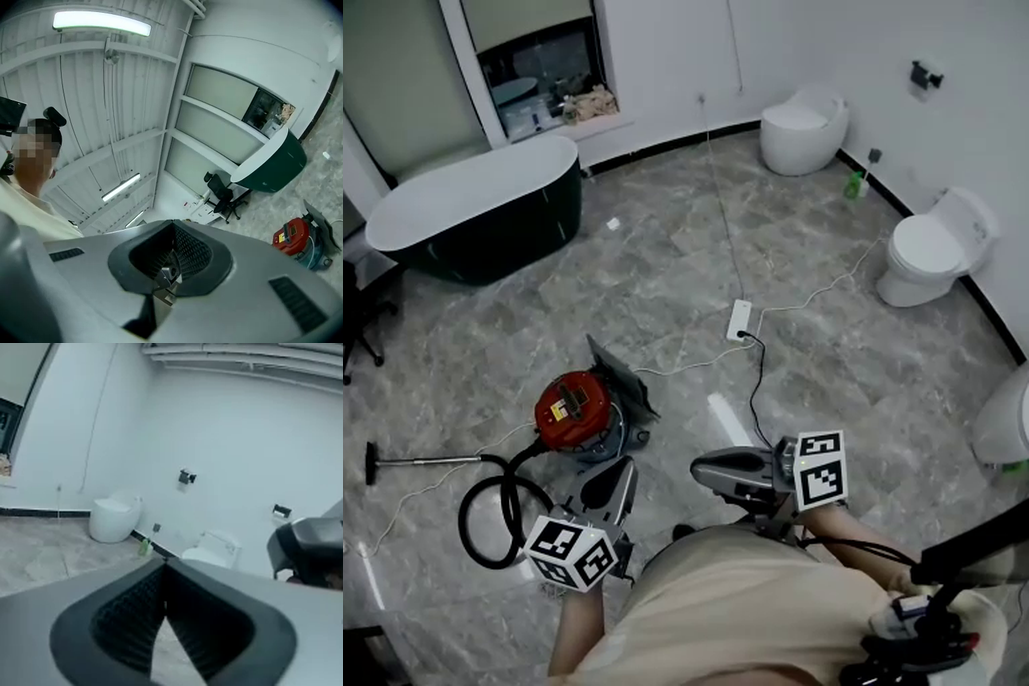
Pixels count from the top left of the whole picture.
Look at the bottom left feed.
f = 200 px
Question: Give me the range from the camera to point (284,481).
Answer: roughly 197.4 centimetres

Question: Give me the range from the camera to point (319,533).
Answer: roughly 14.1 centimetres

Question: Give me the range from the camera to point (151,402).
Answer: roughly 260.7 centimetres

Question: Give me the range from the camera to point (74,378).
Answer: roughly 171.4 centimetres

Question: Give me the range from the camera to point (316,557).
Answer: roughly 13.5 centimetres

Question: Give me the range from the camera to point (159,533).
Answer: roughly 259.4 centimetres

